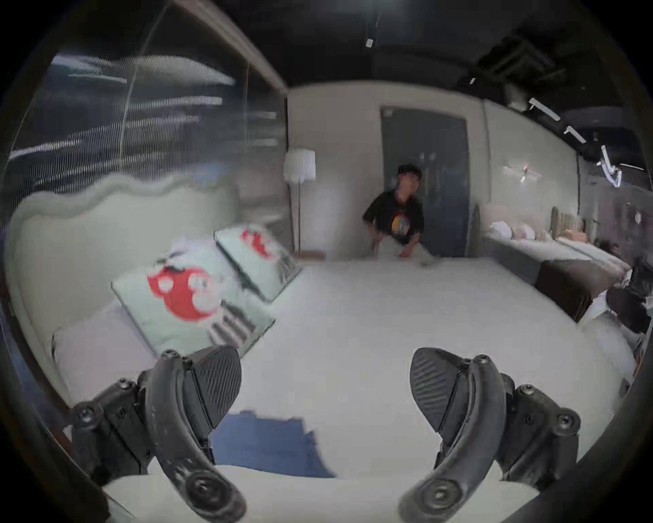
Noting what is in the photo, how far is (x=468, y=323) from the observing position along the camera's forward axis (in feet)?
1.902

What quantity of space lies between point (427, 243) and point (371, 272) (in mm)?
2129

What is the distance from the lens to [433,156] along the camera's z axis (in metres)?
2.313

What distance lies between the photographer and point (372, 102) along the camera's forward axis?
7.066 feet

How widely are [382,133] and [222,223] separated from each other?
2460mm

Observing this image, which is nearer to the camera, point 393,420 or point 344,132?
point 393,420

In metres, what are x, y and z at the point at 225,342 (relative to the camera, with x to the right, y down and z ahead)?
(-0.281, 0.223, 0.457)

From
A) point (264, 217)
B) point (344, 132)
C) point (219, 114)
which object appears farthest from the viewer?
point (344, 132)

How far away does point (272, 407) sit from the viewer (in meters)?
0.358

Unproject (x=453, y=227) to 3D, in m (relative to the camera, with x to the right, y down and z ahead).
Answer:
(1.996, -0.532, 2.622)

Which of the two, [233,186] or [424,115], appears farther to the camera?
[424,115]

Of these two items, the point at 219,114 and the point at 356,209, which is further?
the point at 356,209

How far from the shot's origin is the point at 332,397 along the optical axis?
38.8 cm

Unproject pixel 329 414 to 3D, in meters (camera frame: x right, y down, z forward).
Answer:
(0.005, 0.342, 0.343)

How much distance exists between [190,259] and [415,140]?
301.5 cm

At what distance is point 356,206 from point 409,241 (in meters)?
1.303

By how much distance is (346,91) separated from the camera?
6.997 ft

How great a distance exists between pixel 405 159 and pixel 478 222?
4.918ft

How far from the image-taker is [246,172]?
153.4cm

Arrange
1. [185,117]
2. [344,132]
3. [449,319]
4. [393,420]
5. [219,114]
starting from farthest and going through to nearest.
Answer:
[344,132]
[219,114]
[185,117]
[449,319]
[393,420]

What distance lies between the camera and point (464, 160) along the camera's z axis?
2.241m

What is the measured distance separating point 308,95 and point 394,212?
2.356 metres

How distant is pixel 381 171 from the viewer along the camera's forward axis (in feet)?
8.213
